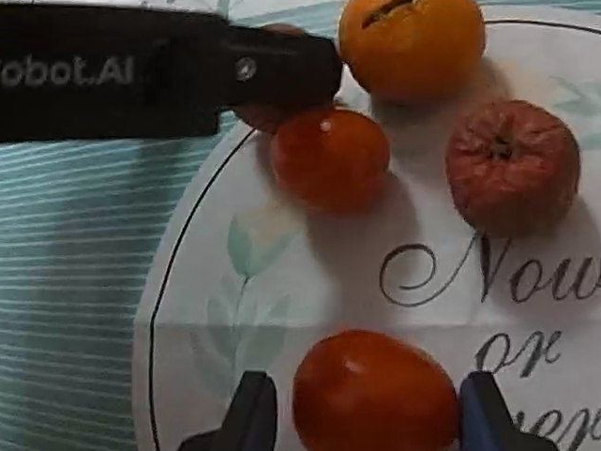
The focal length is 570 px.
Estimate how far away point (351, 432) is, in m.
0.11
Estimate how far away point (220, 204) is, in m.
0.17
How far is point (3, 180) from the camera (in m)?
0.20
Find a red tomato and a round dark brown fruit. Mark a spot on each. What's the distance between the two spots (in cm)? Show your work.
Red tomato: at (371, 402), depth ≈ 11.0 cm
Round dark brown fruit: at (512, 157), depth ≈ 12.0 cm
Offset across the image ≈ 5.9 cm
Depth offset = 12.0 - 11.0 = 1.0 cm
Distance = sqrt(offset across the image^2 + depth offset^2) = sqrt(5.9^2 + 1.0^2) = 6.0 cm
